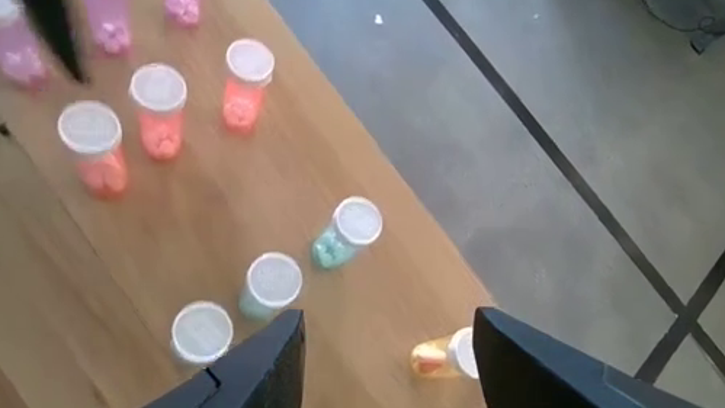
If this photo were flipped horizontally, would the white cap at pixel (202,325) appear on the left or right side of the gripper?

Right.

Dragging the white cap at pixel (202,325) to the left in the image: away from the centre or toward the centre?

Away from the centre.

